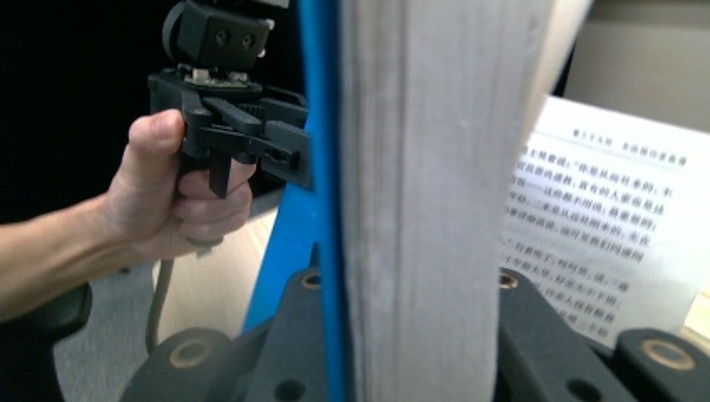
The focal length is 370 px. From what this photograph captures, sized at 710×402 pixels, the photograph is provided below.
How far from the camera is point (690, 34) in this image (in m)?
1.093

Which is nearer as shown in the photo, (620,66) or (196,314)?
(196,314)

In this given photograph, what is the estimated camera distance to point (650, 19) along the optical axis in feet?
3.653

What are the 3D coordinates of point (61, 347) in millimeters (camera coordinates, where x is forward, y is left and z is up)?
(1295, 1051, -527)

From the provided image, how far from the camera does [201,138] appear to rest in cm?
16.5

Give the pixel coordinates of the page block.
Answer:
(419, 193)

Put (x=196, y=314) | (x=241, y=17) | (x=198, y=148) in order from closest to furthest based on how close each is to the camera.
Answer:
1. (x=198, y=148)
2. (x=241, y=17)
3. (x=196, y=314)

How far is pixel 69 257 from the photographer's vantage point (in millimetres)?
256

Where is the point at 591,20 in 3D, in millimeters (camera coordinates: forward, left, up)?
(1168, -768, 581)

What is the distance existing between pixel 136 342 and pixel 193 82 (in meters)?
1.375

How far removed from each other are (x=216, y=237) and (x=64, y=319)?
0.828 ft

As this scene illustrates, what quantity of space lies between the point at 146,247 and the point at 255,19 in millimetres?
161

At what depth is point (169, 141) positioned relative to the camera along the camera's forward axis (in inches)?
7.13

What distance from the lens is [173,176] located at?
0.213 m

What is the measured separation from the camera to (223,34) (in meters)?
0.192

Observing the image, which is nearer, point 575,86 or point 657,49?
point 657,49

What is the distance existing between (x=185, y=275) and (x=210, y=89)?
36.9cm

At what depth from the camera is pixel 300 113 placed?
0.716 ft
